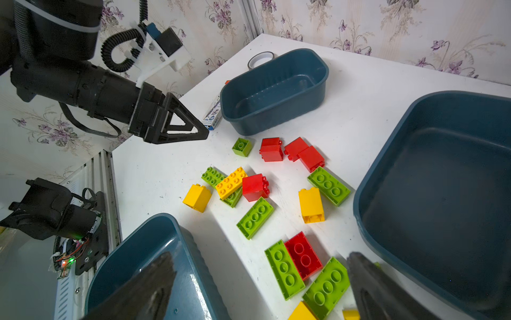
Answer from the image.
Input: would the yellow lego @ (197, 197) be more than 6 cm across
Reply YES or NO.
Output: NO.
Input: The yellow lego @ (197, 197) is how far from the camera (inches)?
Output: It's roughly 13.7 in from the lens.
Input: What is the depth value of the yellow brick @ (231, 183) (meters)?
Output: The yellow brick @ (231, 183) sits about 0.345 m away.
